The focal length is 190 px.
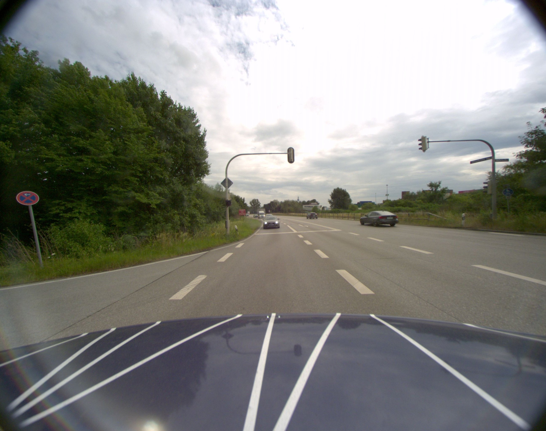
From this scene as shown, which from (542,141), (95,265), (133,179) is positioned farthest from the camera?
(542,141)

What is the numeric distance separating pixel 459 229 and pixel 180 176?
68.9 feet

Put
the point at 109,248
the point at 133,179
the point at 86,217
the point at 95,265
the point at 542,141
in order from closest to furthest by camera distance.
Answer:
1. the point at 95,265
2. the point at 109,248
3. the point at 86,217
4. the point at 133,179
5. the point at 542,141

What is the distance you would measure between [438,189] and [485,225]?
138 ft

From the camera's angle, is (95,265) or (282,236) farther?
(282,236)

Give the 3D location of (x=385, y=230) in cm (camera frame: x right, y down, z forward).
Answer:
(894, 101, 1535)

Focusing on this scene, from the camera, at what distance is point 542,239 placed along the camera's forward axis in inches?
359

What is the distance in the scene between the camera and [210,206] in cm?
2609

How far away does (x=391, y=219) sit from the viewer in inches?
632

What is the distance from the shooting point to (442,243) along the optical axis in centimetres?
897

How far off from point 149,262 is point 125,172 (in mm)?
6644

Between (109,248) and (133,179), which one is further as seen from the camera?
(133,179)

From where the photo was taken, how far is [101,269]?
20.1ft

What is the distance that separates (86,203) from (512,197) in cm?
3214

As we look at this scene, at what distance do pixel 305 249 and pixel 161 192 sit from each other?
8678 mm

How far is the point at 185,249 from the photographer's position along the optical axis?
878 centimetres

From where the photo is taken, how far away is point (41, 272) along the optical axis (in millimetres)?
5645

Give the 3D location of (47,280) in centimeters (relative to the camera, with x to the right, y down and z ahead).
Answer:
(-641, 177, 543)

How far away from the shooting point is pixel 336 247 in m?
8.98

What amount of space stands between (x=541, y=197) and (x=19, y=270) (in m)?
28.8

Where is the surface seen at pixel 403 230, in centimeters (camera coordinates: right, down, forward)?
(988, 98, 1463)

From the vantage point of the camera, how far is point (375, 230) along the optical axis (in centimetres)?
1566
